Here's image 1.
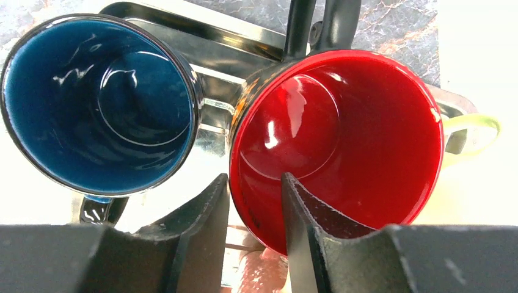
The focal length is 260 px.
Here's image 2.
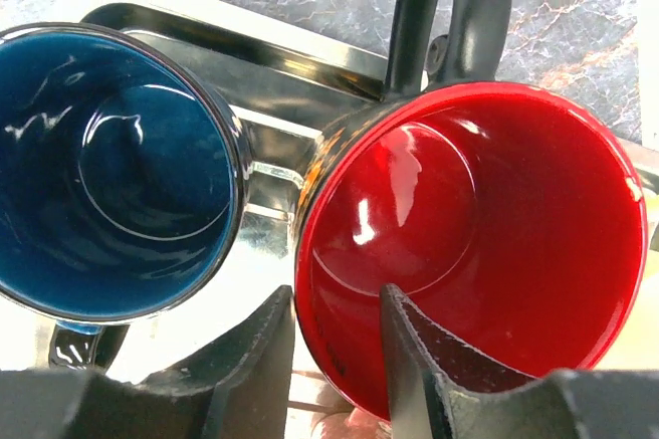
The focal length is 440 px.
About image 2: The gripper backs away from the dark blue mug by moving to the right.
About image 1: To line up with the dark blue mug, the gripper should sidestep left.
